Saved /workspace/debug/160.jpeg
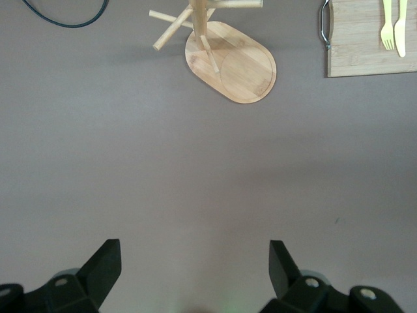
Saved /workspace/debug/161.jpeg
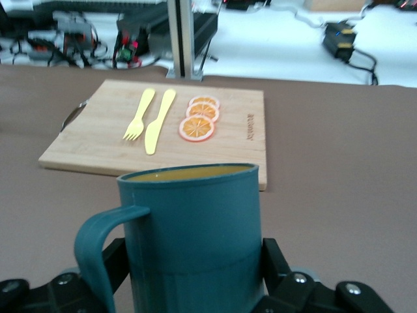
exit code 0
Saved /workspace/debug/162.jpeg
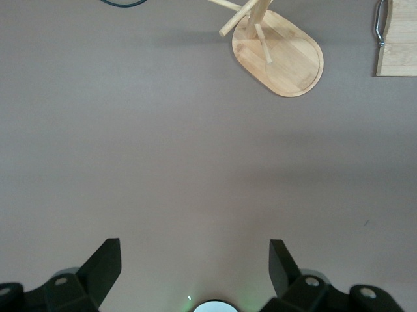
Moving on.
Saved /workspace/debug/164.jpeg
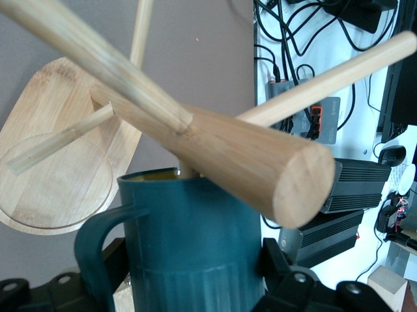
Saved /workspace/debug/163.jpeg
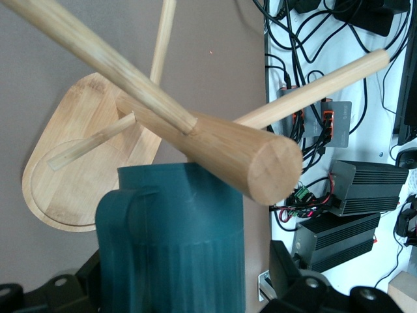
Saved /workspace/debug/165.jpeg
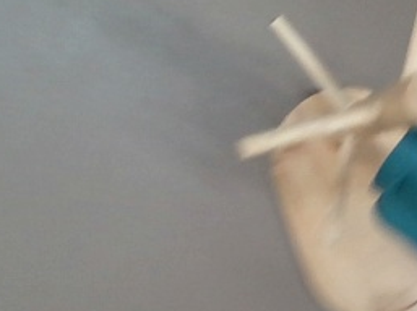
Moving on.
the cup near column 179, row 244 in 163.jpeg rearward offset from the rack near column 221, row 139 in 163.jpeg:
0.027m.
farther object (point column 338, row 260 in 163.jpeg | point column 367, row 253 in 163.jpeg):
Point column 367, row 253 in 163.jpeg.
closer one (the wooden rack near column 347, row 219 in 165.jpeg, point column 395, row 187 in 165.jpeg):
Point column 395, row 187 in 165.jpeg.
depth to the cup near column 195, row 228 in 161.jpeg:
0.108m.
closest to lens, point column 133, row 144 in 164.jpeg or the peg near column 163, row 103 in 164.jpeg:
The peg near column 163, row 103 in 164.jpeg.
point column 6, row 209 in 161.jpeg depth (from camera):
0.319m.
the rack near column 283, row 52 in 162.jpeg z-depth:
0.559m.
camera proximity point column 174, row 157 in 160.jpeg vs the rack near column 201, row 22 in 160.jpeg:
The rack near column 201, row 22 in 160.jpeg.
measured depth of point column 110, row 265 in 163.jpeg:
0.116m.
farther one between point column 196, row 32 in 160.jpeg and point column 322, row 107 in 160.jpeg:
Point column 322, row 107 in 160.jpeg.
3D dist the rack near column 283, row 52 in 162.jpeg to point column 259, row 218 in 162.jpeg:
0.406m.
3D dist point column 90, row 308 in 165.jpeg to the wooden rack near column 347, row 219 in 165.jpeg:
0.240m.
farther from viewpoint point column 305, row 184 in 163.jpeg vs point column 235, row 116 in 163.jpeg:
Point column 305, row 184 in 163.jpeg.
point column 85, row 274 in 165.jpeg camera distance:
0.565m.
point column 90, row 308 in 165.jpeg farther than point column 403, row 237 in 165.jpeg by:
0.241m.
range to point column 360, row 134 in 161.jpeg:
0.428m.
